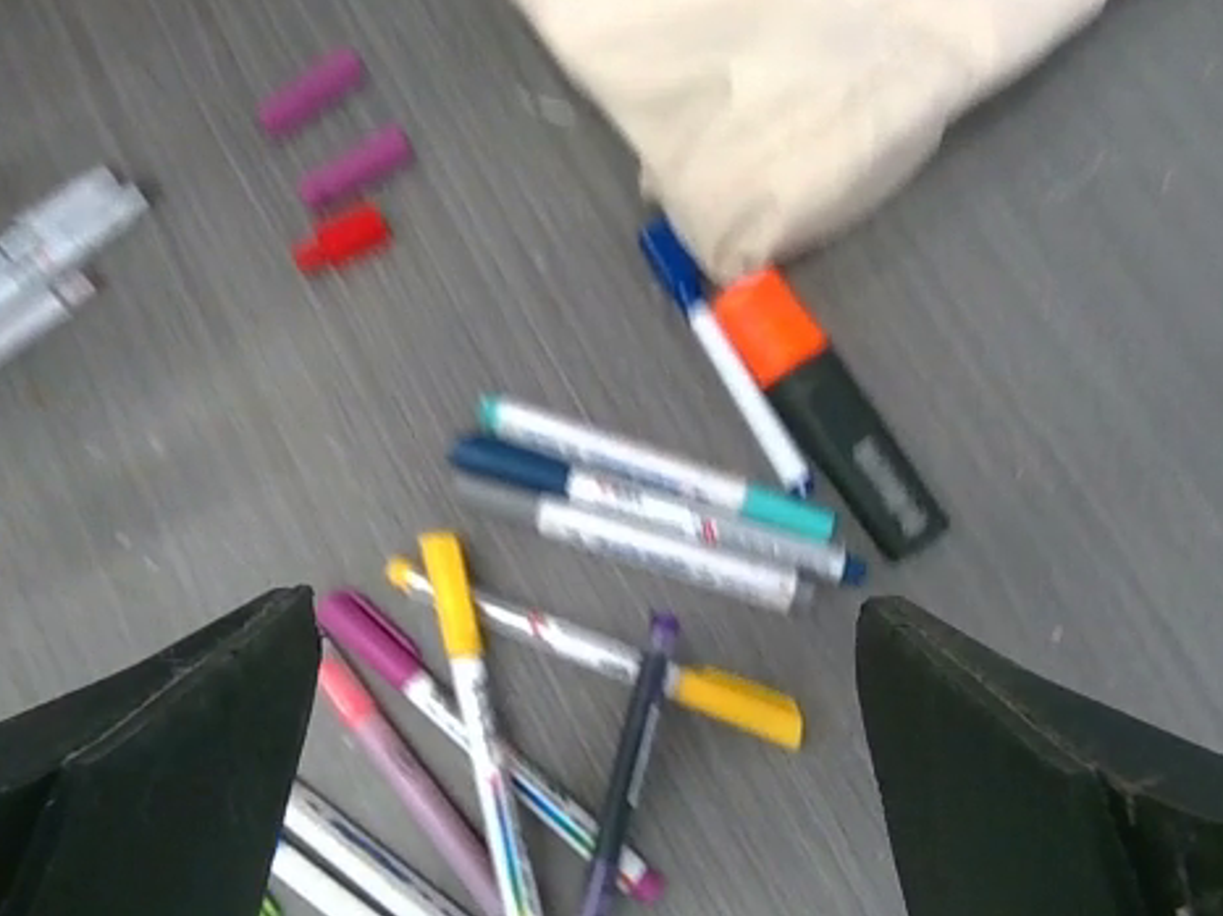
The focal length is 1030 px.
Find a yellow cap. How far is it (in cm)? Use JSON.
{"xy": [725, 696], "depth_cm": 32.3}
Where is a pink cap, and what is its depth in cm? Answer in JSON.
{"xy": [381, 153], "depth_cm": 36.3}
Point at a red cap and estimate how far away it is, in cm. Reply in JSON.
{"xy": [352, 232], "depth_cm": 35.8}
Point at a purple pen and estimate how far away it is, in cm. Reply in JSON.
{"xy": [439, 820], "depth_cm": 31.8}
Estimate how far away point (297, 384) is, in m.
0.359
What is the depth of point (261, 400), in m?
0.358
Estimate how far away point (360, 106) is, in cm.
38.0
